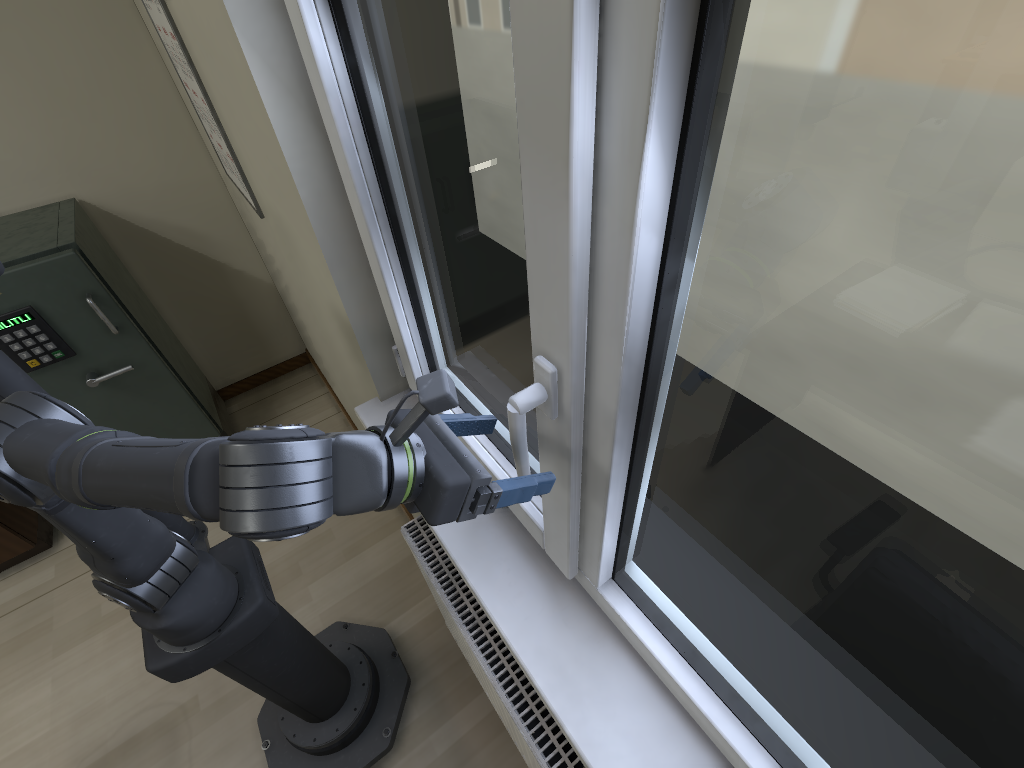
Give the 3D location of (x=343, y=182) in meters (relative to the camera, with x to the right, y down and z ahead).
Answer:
(-0.267, -0.319, 0.745)

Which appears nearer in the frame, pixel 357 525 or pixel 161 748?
pixel 161 748

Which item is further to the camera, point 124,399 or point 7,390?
point 124,399

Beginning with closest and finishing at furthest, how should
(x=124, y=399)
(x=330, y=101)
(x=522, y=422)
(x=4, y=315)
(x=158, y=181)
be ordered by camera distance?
(x=522, y=422) < (x=330, y=101) < (x=4, y=315) < (x=124, y=399) < (x=158, y=181)

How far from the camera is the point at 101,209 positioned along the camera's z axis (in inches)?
75.44

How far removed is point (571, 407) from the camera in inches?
17.87

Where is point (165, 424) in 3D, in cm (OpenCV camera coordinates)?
(-146.1, 17.1, 198.3)

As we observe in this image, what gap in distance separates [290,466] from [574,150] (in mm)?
272

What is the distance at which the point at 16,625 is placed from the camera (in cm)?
181.8

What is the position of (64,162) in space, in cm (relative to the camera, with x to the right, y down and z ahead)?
(-169.7, -84.0, 178.3)

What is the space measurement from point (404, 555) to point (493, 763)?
30.04 inches

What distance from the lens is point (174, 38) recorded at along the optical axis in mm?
1104

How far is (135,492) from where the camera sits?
0.370 metres

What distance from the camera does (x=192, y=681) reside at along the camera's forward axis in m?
1.626

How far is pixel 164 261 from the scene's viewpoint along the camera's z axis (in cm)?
213.7

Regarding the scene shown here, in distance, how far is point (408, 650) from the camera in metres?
1.642

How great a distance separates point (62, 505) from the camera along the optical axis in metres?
0.566

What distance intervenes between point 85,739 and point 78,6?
2.445 metres

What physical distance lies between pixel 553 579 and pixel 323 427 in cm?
197.6

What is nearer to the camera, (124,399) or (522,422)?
(522,422)

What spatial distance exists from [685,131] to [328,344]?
1.432m

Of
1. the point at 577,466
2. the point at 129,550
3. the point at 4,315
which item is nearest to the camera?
the point at 577,466

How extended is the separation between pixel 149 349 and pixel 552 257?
6.606ft
